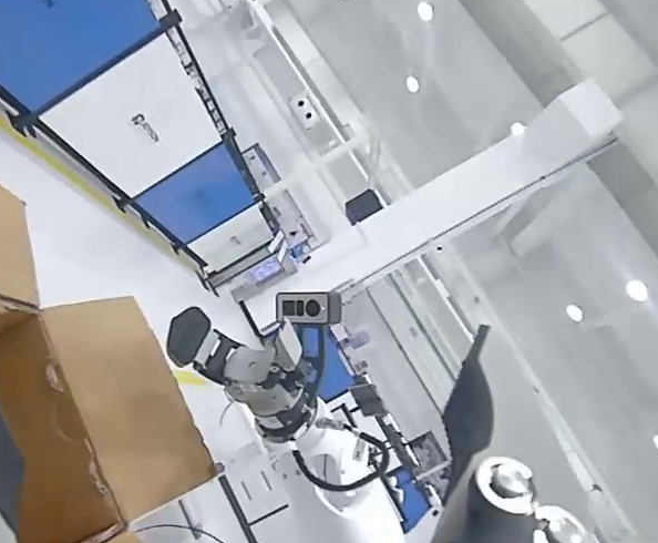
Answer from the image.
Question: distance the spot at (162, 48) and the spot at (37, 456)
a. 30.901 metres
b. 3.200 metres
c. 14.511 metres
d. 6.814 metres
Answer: b.

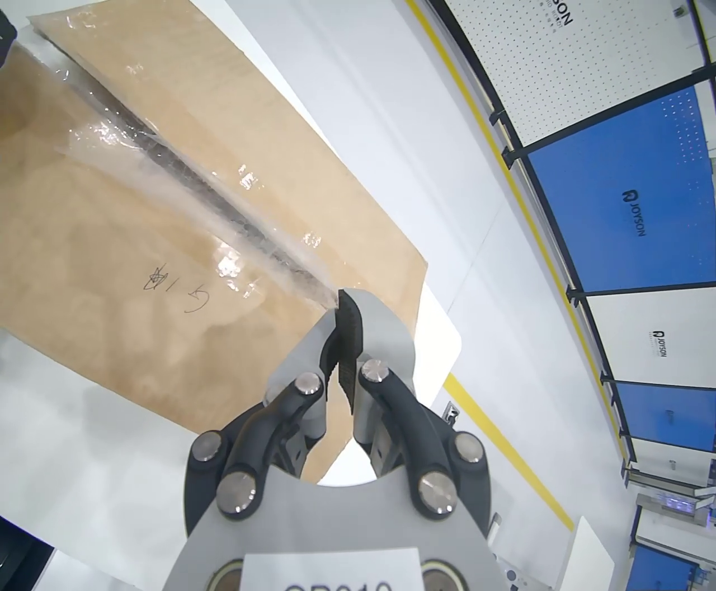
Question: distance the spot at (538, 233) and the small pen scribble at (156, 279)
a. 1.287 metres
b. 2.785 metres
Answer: b.

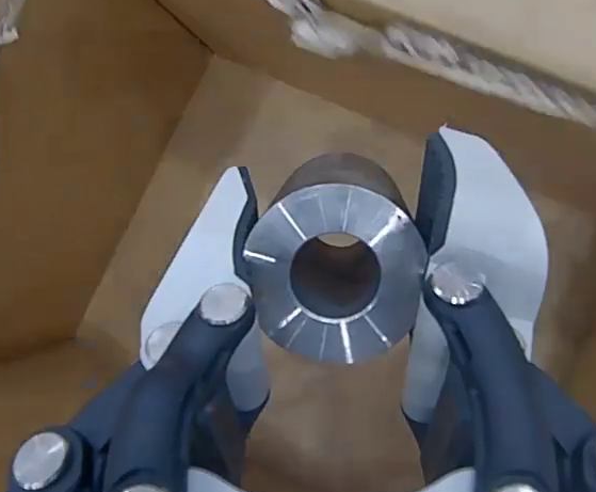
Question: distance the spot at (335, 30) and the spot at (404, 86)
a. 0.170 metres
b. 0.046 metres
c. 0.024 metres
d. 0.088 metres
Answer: b.

